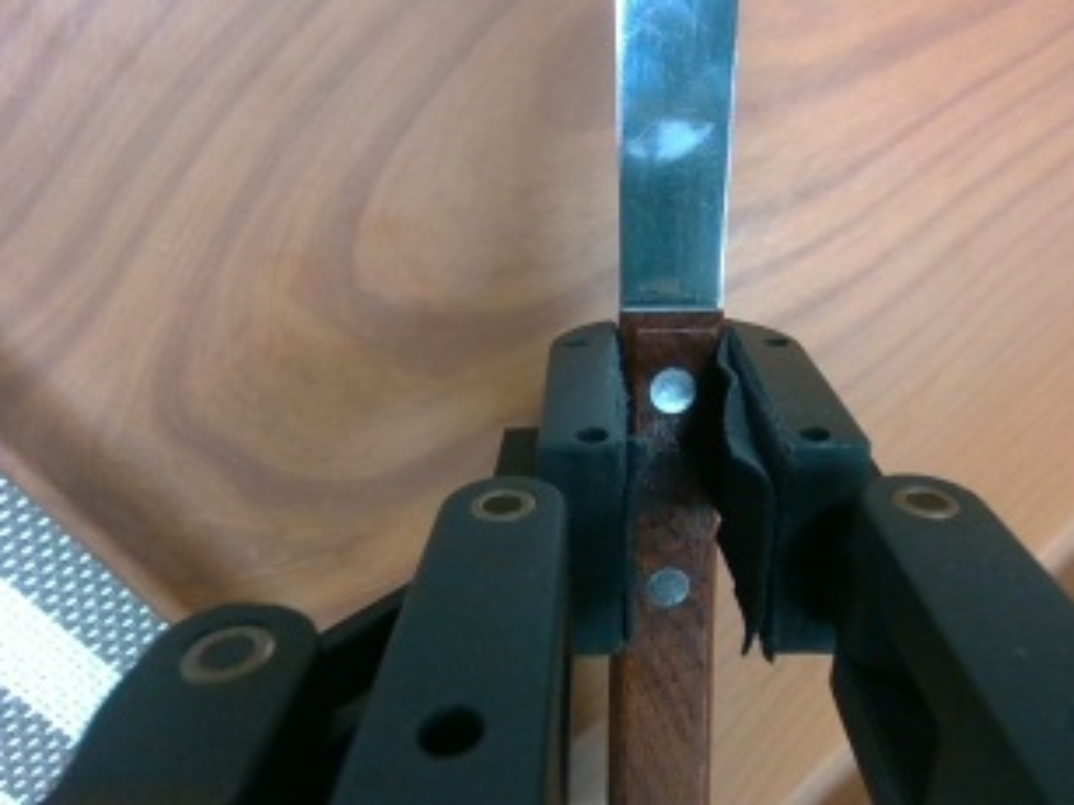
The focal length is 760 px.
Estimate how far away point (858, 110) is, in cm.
13.8
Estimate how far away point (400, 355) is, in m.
0.118
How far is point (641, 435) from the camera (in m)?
0.096
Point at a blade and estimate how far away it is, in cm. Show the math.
Position in the image: (669, 120)
Edge pixels: (620, 155), (729, 155)
Size in the image = 729 - 620 = 109 px
Physical size ≈ 1.3 cm
Distance from the camera = focal length * physical size / size in the image = 760 * 1.3 / 109 = 9.1 cm
